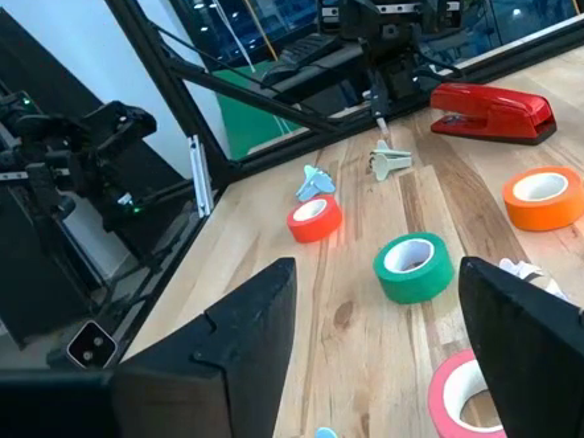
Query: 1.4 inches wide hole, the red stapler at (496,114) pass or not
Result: No.
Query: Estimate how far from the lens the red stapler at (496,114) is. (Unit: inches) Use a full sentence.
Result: From the viewpoint of this photo, the red stapler at (496,114) is 19.6 inches away.
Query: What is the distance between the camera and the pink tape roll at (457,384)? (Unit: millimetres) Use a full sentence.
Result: The estimated depth of the pink tape roll at (457,384) from the camera is 239 millimetres.
